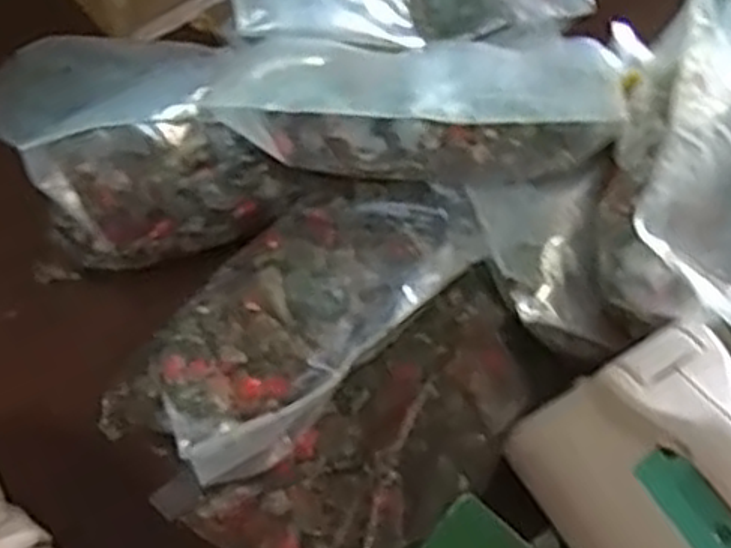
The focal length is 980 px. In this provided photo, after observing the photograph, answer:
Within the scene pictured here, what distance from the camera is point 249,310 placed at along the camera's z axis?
16.11 inches

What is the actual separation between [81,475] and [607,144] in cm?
27.4

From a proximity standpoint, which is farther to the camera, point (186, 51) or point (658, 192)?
point (186, 51)

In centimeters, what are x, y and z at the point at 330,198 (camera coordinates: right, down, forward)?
(-1.6, -3.5, 45.2)

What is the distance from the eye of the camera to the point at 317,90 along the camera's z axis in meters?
0.426

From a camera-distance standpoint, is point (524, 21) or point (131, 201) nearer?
point (131, 201)

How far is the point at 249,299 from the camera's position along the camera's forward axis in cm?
41.6

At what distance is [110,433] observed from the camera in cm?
42.6

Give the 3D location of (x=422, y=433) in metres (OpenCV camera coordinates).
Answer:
(0.024, 0.067, 0.412)

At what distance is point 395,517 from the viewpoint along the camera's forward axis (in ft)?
1.307

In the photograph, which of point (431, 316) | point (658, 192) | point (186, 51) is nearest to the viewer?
point (658, 192)

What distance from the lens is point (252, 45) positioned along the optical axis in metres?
0.461

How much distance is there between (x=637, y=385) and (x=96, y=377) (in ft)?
0.759

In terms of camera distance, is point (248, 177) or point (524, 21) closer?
point (248, 177)

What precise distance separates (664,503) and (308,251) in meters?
0.179

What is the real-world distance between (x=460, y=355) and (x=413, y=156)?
91 millimetres

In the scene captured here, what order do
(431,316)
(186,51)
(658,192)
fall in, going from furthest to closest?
(186,51), (431,316), (658,192)

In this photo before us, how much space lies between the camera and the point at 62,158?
40.5cm

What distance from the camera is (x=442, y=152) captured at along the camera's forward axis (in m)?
0.441

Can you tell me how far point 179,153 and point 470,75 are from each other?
135mm

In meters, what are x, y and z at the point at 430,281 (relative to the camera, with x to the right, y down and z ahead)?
(0.027, 0.003, 0.413)

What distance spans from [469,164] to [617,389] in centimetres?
14.2

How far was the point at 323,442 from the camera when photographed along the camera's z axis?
15.80 inches
